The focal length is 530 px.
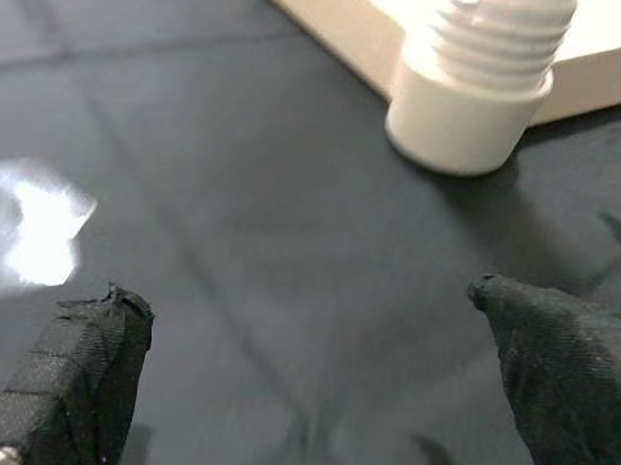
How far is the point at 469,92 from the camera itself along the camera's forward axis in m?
0.207

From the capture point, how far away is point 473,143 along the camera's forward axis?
0.219m

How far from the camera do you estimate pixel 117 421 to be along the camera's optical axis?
0.268 feet

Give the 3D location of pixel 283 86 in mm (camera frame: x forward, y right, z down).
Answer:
(258, -13, -69)

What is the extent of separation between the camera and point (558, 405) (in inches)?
3.18

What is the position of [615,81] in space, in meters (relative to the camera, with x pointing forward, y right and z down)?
(0.276, 0.151, -0.075)

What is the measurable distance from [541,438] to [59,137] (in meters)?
0.196

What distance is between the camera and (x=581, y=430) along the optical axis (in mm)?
75

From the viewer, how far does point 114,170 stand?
200 millimetres

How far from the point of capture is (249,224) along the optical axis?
0.190 m

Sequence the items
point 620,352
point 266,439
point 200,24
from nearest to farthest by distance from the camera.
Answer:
point 620,352 < point 266,439 < point 200,24

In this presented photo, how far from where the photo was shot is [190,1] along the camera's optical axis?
0.309m

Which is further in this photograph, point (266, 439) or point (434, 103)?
point (434, 103)

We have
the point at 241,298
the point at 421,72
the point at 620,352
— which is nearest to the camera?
the point at 620,352

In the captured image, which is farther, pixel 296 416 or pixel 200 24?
pixel 200 24

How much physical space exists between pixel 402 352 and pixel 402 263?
0.036m

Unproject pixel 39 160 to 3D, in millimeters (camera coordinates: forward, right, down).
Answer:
(197, -102, -27)

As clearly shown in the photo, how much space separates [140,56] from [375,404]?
7.93 inches

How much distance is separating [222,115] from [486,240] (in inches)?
4.79

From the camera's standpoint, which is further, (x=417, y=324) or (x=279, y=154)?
(x=279, y=154)

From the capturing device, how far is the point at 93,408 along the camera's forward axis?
0.240ft

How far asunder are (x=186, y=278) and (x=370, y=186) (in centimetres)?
8.4

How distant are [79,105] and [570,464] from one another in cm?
22.0
